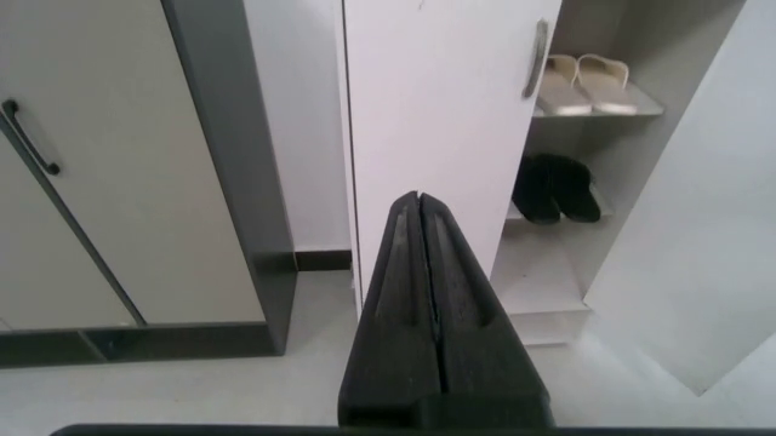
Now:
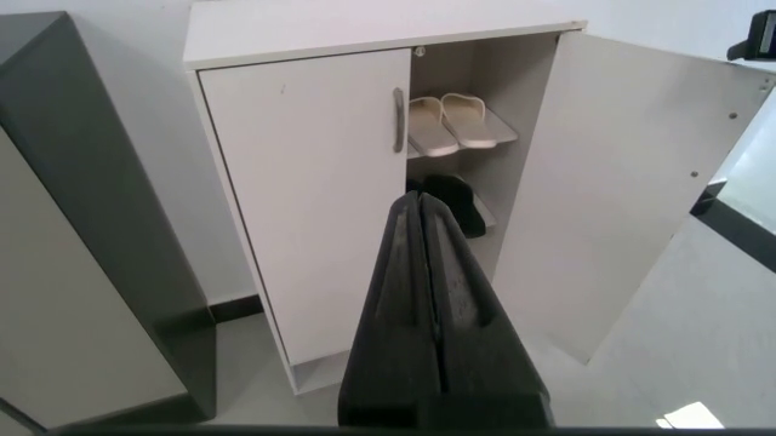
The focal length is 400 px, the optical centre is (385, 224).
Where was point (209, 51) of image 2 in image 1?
out of view
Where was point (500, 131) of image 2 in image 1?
[642, 102]
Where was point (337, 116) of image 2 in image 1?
[473, 49]
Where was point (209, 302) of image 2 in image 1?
[296, 248]
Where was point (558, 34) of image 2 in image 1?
out of view
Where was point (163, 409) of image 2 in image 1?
[241, 336]
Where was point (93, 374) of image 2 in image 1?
[189, 286]
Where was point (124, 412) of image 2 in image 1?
[208, 330]
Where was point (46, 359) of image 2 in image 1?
[154, 260]
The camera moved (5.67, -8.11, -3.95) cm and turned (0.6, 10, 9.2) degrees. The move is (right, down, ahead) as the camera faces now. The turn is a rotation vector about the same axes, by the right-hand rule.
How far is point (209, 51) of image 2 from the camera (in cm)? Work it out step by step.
Match in image 1: out of view, so can't triangulate
Depth by eye: about 50.1 cm
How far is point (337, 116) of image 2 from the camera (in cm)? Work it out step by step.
Match in image 1: (473, 49)
Lens distortion: small
Corrected for the turn = (473, 49) rotated by (-0.6, -10, -9.2) degrees = (374, 51)
Disparity in y = 51 - 116 = -65 px
Pixels from centre = 51 - 224 = -173 px
Depth = (focal length * move down - pixels from centre * move ahead) / disparity = (400 * (-8.11) - (-173) * (-3.95)) / (-65) = (-3244 - 683.35) / (-65) = -3927.35 / (-65) = 60.4 cm
